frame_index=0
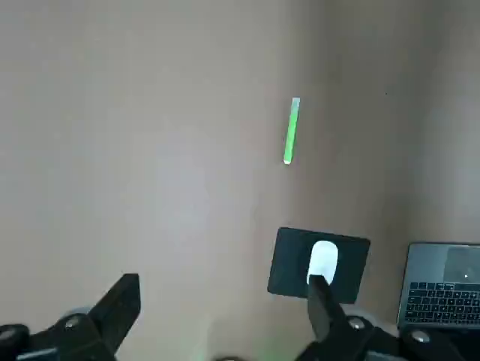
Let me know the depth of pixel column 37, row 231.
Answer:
653 mm
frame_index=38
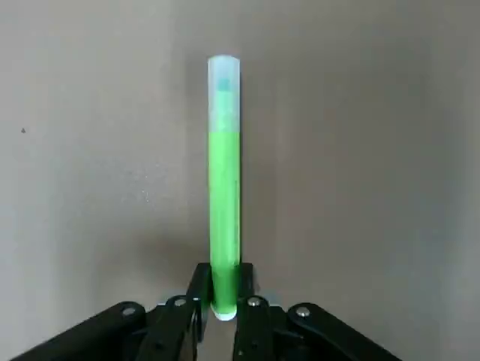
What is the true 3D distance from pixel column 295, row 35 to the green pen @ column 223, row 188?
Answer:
85 mm
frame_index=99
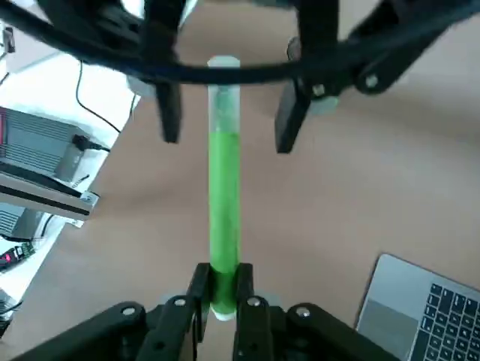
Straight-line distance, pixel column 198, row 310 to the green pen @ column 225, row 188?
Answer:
55 mm
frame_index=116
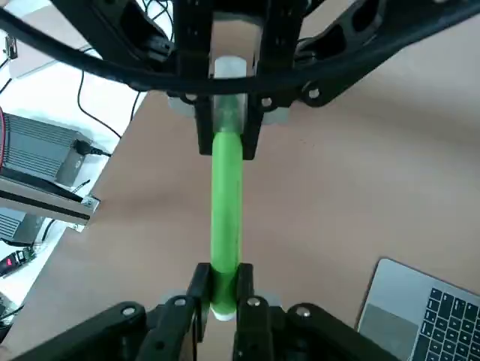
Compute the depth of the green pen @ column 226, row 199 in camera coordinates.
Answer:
134 mm
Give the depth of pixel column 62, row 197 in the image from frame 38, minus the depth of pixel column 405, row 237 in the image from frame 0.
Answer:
-488 mm
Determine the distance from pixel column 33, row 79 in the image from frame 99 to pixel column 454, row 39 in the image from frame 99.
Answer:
1005 mm
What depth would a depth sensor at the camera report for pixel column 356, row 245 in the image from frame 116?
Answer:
534 mm
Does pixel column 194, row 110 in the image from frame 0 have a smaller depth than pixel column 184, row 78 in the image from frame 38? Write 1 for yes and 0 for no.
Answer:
0
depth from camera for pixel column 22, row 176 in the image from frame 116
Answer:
626 mm
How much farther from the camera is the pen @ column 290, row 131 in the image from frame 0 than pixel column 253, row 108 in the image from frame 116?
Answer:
458 mm
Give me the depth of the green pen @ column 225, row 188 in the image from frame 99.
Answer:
139 mm
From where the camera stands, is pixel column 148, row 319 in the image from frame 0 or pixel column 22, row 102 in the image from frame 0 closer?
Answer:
Pixel column 22, row 102 in the image from frame 0
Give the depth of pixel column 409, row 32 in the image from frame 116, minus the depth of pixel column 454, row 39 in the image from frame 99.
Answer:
-519 mm
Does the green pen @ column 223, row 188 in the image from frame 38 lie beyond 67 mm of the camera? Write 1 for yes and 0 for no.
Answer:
1
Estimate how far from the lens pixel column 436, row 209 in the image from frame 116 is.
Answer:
531 mm
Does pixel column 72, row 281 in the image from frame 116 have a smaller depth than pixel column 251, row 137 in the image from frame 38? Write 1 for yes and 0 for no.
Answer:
0
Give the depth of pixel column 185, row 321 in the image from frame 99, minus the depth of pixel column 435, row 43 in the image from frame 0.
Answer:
-459 mm
